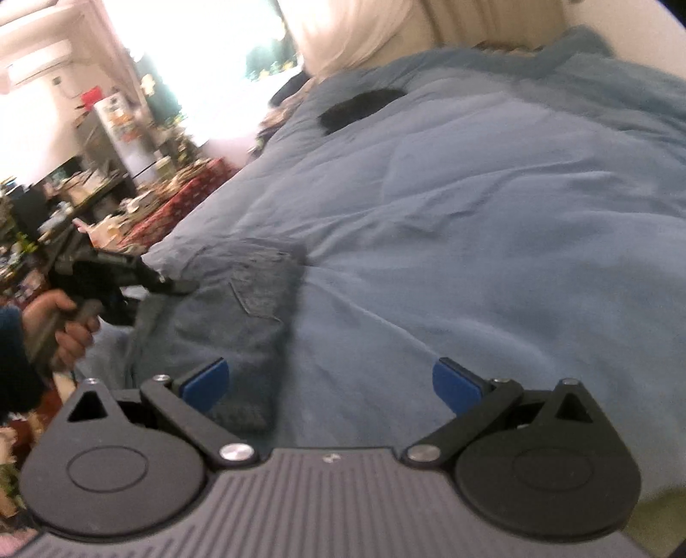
Question: i need the depth for the surface at (507, 482)
[centimeters]
Answer: 4.5

Question: Say how much deeper the surface at (127, 244) sits than the surface at (333, 207). [centimeters]
Answer: 74.2

Question: Find the distance between the surface at (372, 228) and the camera. [centimeters]
Answer: 36.4

